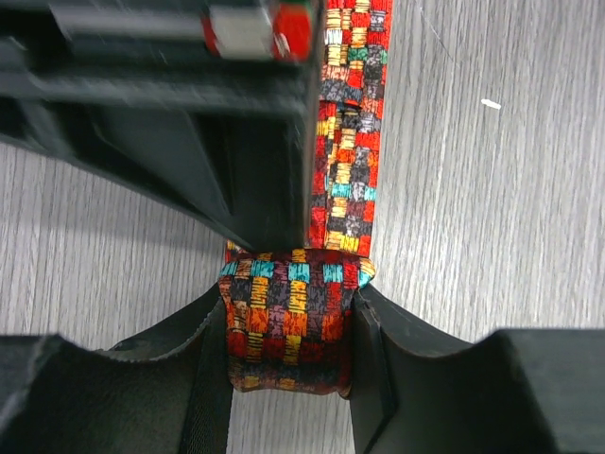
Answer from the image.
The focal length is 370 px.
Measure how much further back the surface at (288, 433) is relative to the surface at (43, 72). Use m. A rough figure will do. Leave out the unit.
0.09
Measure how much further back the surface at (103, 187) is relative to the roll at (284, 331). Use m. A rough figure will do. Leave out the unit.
0.04
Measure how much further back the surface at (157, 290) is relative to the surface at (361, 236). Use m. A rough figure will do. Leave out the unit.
0.03
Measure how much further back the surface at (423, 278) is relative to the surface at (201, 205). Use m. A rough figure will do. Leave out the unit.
0.05
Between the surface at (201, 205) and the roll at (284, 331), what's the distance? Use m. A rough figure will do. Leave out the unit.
0.04
